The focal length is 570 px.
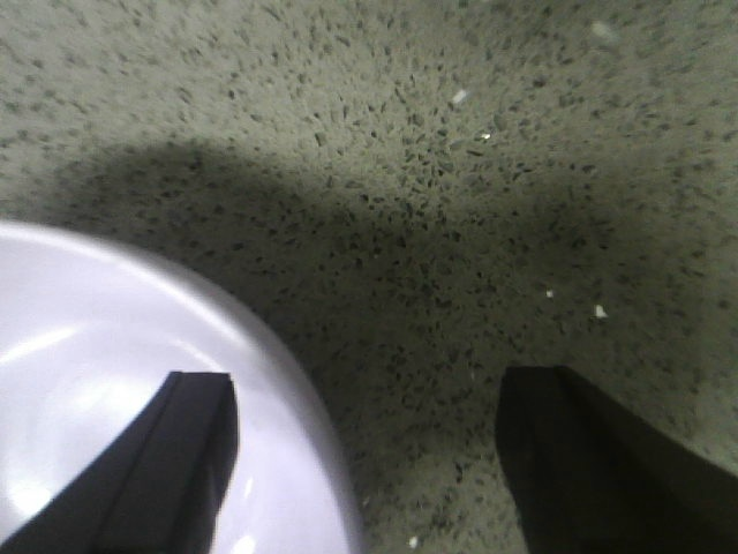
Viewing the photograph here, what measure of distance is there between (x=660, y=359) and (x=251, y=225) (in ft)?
0.363

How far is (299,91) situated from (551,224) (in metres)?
0.072

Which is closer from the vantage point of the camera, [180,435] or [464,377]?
[180,435]

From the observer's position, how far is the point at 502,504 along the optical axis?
0.511 ft

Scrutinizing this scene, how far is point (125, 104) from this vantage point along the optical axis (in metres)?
0.146

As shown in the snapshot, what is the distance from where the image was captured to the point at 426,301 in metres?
0.149

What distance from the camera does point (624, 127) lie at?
0.465 ft

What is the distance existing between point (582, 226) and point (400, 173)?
4.8cm

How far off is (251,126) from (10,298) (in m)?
0.072

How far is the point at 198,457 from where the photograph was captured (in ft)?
0.272

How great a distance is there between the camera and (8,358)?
0.490 feet

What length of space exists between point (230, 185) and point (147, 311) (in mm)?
37

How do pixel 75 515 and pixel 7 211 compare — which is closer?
pixel 75 515

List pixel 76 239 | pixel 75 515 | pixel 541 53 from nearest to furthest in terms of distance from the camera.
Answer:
pixel 75 515 → pixel 76 239 → pixel 541 53

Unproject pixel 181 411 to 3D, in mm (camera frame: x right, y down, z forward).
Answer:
(-31, 25, 93)

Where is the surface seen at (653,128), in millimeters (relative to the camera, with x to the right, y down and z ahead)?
(69, -32, 141)

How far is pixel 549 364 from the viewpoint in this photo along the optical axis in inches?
5.89

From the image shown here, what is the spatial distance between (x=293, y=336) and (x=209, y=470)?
65mm

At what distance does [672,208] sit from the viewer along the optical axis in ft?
0.471

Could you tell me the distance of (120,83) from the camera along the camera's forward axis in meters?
0.146

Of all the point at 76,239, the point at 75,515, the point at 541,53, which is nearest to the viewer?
the point at 75,515

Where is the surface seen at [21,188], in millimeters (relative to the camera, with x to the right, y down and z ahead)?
(-91, -18, 150)
